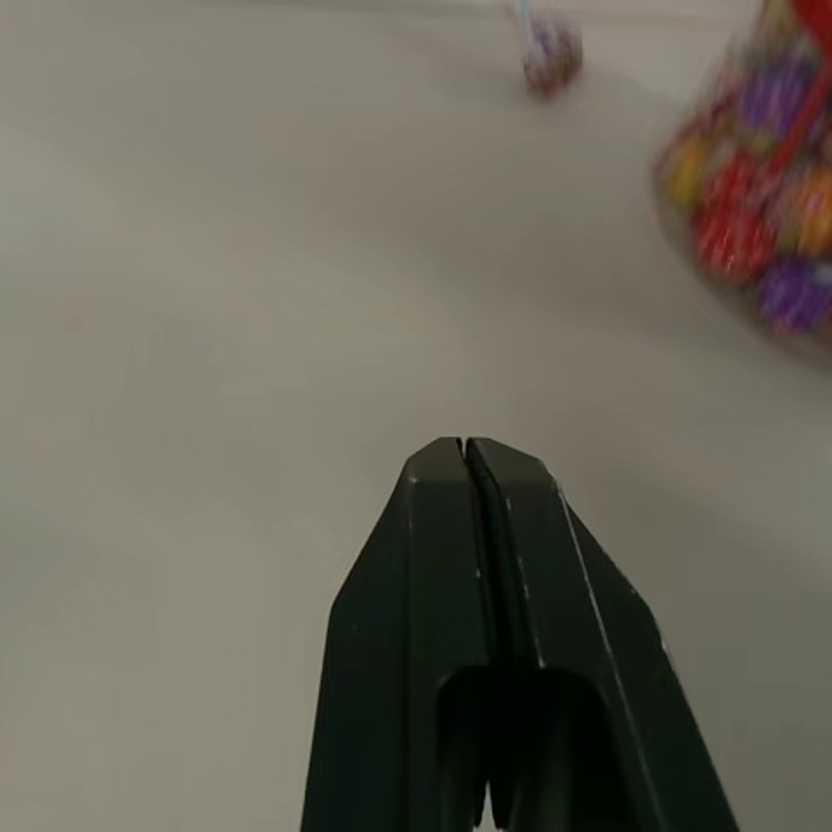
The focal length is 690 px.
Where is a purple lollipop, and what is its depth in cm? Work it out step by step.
Location: (794, 304)
Endpoints: (769, 270), (820, 322)
Apparent size = sqrt((820 - 769)**2 + (322 - 270)**2) = 73 px
Real size ~ 2.5 cm
Depth = focal length * real size / apparent size = 690 * 2.5 / 73 = 23.6 cm
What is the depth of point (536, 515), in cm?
7.0
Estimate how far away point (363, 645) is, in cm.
6.0
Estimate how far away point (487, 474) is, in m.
0.077
